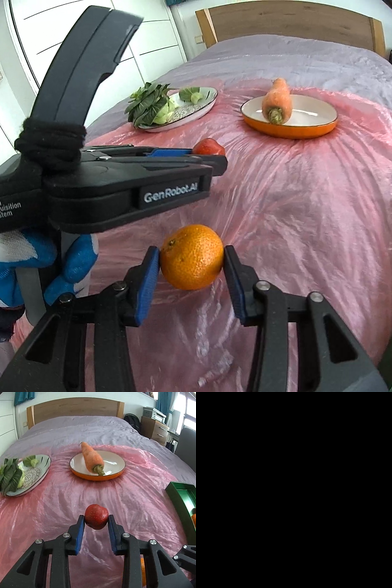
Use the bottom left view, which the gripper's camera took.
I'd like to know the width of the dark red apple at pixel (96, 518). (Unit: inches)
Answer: 1.2 in wide.
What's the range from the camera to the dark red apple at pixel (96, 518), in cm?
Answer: About 10.2 cm from the camera.
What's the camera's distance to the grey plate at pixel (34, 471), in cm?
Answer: The depth is 26.3 cm.
